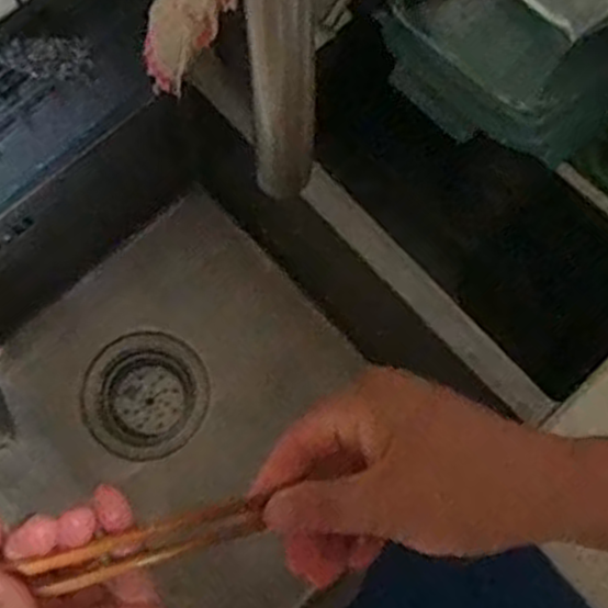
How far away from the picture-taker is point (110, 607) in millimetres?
413

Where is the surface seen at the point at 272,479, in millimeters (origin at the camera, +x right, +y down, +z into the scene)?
(-15, 82, 419)

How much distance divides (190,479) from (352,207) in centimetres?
29.7

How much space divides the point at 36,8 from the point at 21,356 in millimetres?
317

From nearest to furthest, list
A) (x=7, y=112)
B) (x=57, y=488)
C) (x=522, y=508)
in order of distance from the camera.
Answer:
(x=522, y=508) < (x=7, y=112) < (x=57, y=488)

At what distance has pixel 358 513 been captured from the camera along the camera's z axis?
402 millimetres

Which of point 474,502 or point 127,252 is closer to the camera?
point 474,502

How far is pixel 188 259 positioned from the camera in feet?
2.598

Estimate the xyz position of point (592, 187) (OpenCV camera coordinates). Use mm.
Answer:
(206, -84, 612)

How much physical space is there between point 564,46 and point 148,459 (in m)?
0.476

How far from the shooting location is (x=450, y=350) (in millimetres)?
597

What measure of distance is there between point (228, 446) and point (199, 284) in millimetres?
146

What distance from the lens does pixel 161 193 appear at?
777mm

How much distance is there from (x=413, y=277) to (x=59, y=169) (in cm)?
26.2

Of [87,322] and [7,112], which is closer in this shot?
[7,112]

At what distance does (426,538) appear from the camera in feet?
1.294

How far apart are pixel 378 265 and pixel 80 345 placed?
0.310 m

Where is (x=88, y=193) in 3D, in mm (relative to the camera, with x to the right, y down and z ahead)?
(-195, -100, 768)

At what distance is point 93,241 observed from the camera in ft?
2.562

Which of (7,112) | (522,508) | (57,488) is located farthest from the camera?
(57,488)

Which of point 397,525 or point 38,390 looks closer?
point 397,525

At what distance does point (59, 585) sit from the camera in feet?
1.319

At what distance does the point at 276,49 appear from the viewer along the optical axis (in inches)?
11.31
